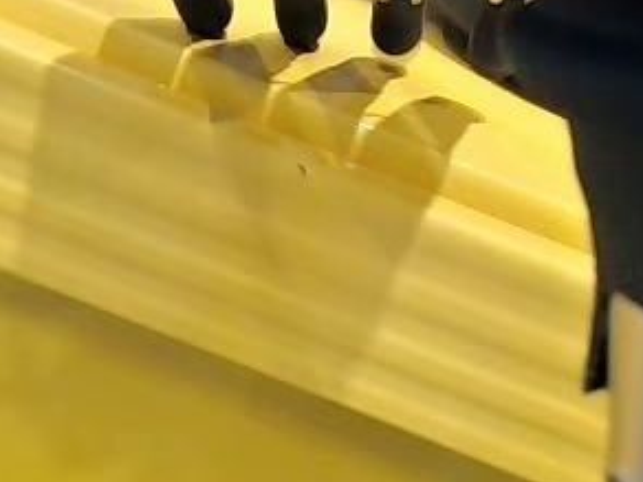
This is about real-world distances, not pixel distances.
The segment joining the spot at (613, 256) and the spot at (465, 205) has a length of 6.6 centimeters.
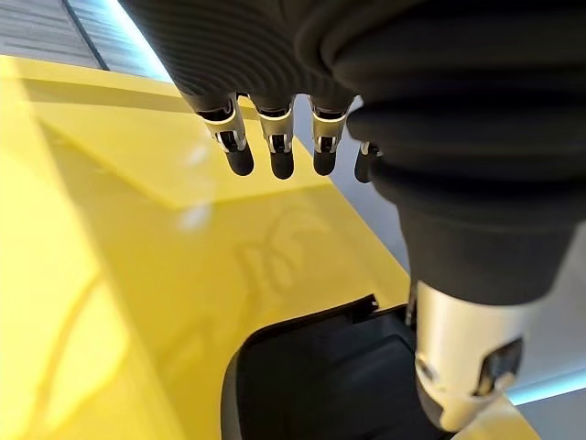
The segment joining the spot at (311, 251) and the spot at (261, 83) has a length of 33.0 centimeters.
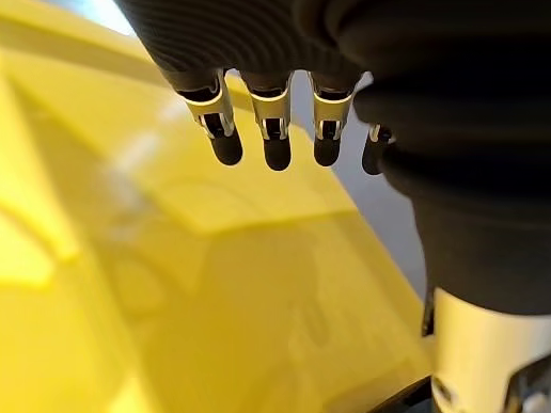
The segment joining the spot at (169, 33) and the spot at (225, 10) has a length of 1.7 centimeters.
